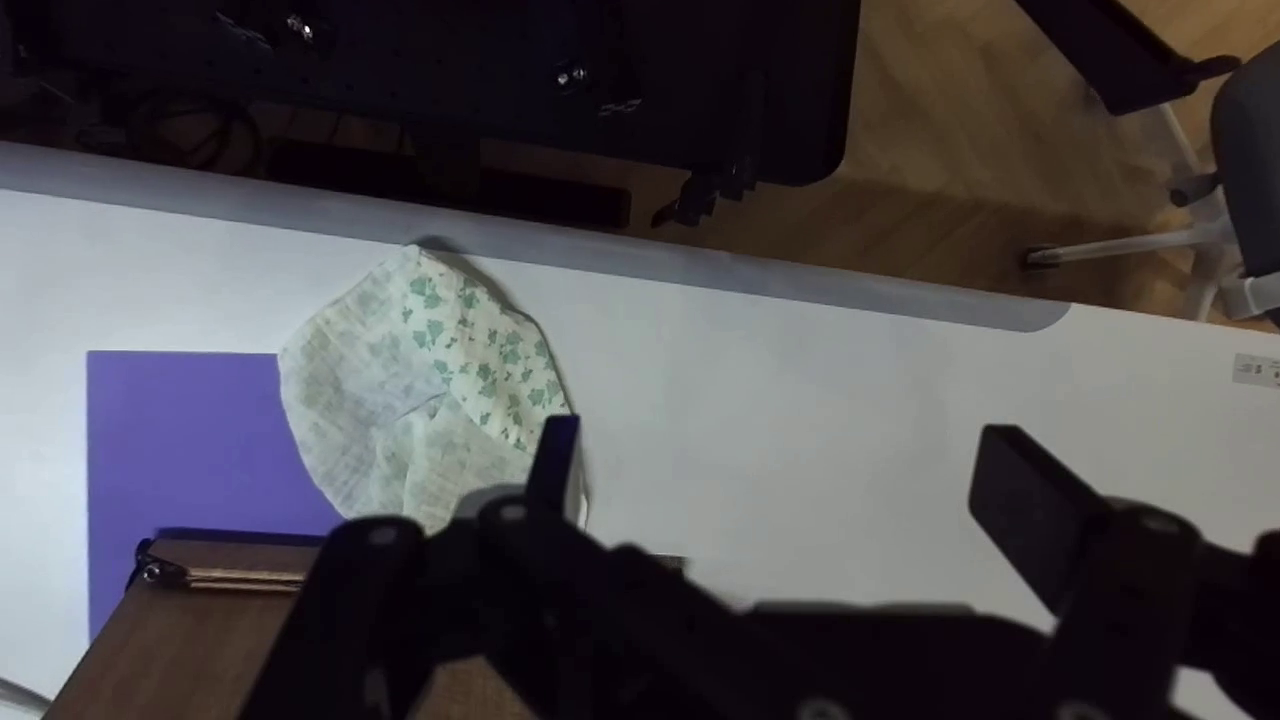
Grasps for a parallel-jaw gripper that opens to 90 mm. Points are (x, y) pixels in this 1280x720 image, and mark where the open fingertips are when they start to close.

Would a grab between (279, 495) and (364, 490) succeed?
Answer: No

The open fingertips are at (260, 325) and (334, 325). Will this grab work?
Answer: No

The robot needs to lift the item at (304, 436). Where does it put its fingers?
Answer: [[271, 397], [343, 389]]

